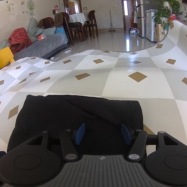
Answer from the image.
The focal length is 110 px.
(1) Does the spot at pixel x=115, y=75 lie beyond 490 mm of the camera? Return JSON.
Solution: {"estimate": false}
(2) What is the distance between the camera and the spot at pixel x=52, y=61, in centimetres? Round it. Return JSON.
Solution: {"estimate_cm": 84}
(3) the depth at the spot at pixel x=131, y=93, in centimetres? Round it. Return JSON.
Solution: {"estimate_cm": 24}
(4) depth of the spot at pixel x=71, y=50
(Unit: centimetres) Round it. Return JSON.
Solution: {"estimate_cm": 186}
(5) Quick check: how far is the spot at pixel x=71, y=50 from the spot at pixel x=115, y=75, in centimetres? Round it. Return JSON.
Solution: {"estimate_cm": 178}
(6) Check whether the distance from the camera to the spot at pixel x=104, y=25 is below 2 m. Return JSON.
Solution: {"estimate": false}
